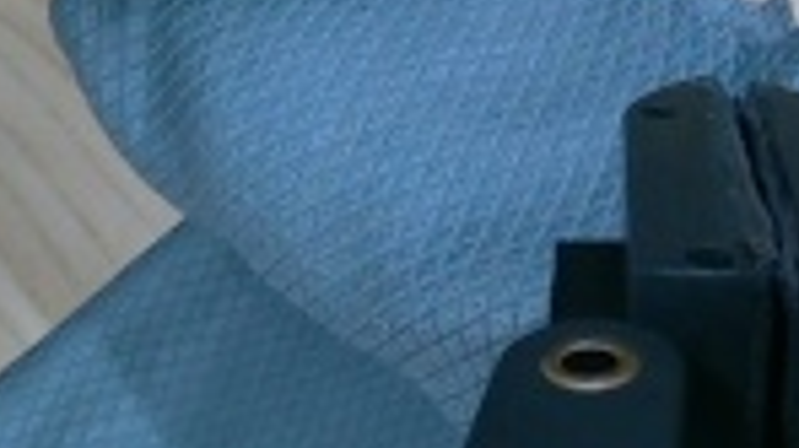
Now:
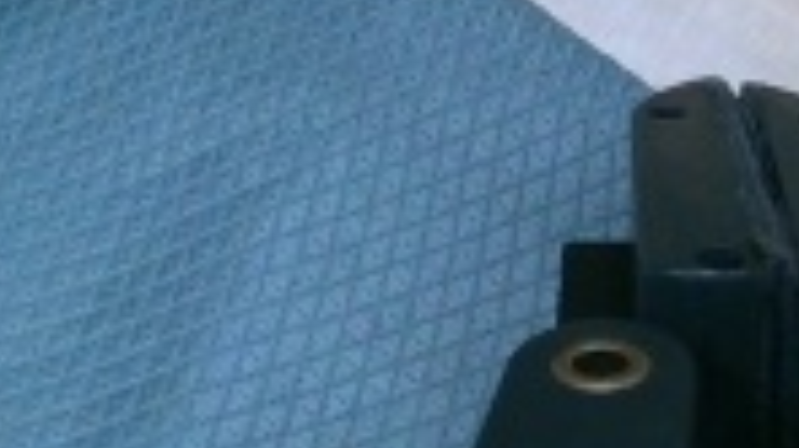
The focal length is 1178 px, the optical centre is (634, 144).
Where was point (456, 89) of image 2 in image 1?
hidden
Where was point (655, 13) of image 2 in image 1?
hidden
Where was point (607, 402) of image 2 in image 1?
on the gripper
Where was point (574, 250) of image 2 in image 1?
on the gripper
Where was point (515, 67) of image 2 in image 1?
hidden
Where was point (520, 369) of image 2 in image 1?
on the gripper
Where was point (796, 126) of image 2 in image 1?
on the gripper
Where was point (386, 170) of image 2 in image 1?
out of view
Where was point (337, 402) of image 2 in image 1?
out of view
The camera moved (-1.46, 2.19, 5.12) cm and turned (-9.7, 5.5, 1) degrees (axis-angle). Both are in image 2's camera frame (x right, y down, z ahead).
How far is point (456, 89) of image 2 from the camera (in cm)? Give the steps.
In image 1: hidden, so can't triangulate
Estimated depth ~ 11.8 cm
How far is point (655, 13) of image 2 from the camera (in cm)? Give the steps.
In image 1: hidden, so can't triangulate
Estimated depth ~ 13.6 cm
